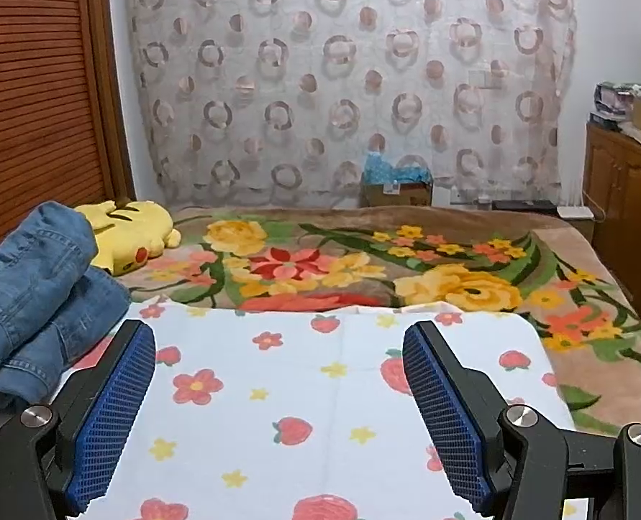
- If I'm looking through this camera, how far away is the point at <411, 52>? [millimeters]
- Roughly 2058 mm.
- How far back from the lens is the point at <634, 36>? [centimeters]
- The point at <634, 36> sits about 179.4 cm away.
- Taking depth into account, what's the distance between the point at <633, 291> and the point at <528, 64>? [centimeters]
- 120.2 cm
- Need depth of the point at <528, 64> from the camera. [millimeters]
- Close to 1967 mm.
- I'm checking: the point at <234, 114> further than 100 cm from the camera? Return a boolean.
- True
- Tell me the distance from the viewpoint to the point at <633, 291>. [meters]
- It's about 1.617 m away.
